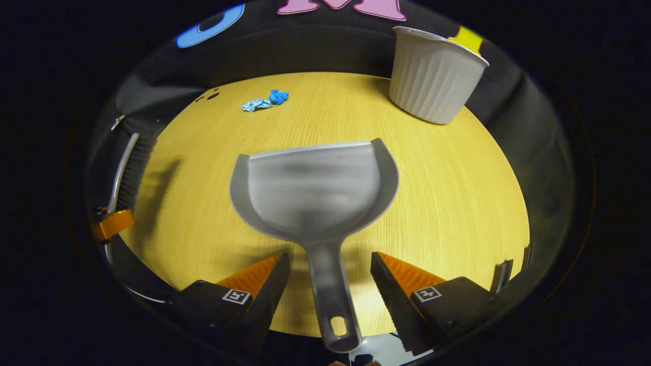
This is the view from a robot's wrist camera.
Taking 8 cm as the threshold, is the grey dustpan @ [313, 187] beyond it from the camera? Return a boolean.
True
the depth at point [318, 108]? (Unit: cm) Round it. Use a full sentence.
Relative to the camera, point [318, 108] sits at a depth of 30 cm.
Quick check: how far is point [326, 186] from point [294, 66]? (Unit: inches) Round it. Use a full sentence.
A straight line from point [326, 186] to point [294, 66] would be 21 in long.
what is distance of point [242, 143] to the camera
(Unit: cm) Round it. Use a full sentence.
The estimated depth of point [242, 143] from the camera is 25 cm.
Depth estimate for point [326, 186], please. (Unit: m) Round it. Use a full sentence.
The z-distance from the camera to point [326, 186] is 0.19 m.
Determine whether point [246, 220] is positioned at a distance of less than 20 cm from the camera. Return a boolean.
True
